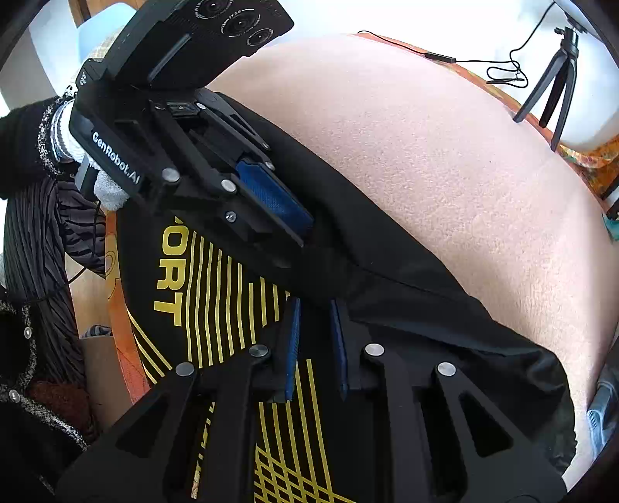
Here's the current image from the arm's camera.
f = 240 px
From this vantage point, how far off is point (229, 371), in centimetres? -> 6.6 cm
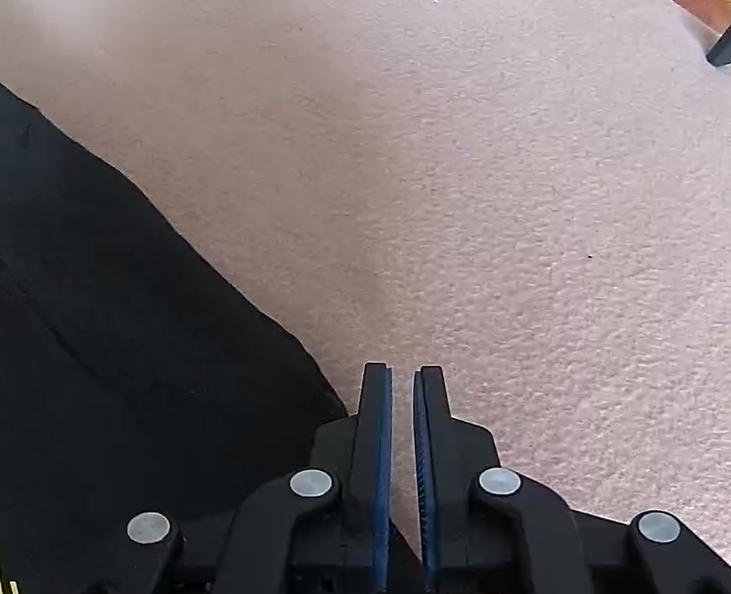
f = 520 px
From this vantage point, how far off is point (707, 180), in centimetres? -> 17.6 cm
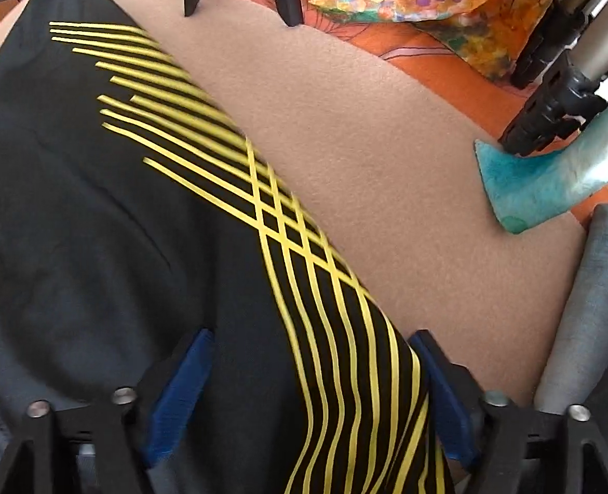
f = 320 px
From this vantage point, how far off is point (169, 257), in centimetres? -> 13.8 cm
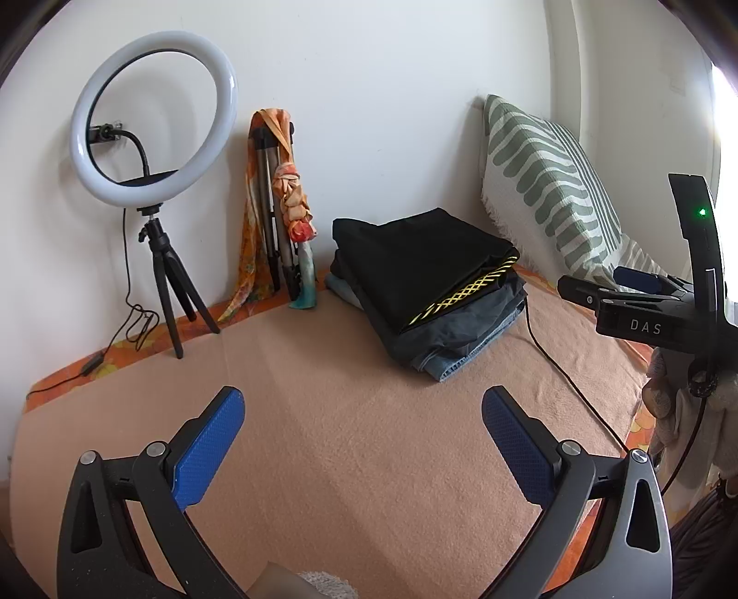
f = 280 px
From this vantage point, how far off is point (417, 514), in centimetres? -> 20.4 cm
